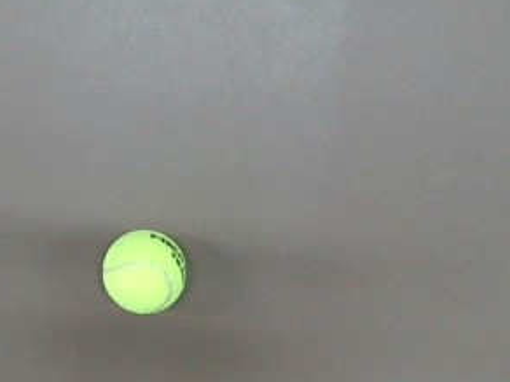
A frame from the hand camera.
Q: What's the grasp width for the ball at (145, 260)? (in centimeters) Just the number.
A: 6.2
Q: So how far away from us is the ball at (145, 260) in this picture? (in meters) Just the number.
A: 0.497
